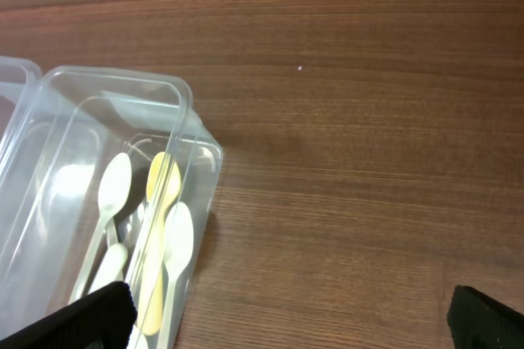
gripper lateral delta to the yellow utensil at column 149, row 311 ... Left: 4.7 in
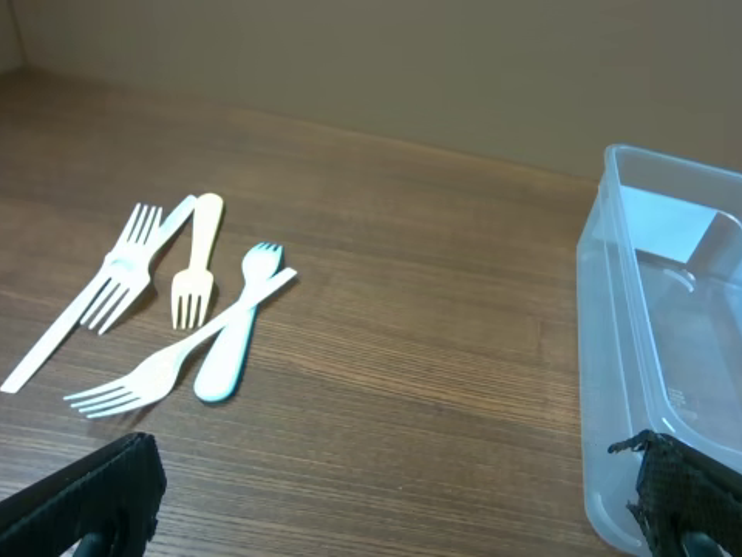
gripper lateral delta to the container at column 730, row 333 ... Right: 10.4 in
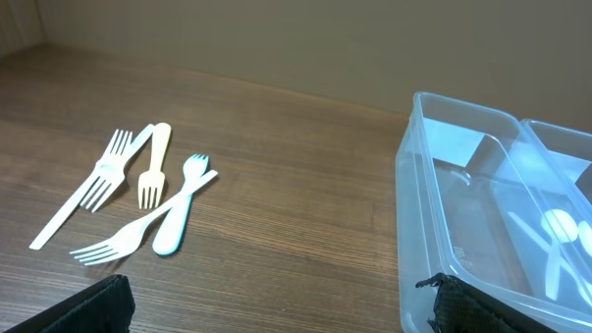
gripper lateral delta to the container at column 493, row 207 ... Right: 10.6 in
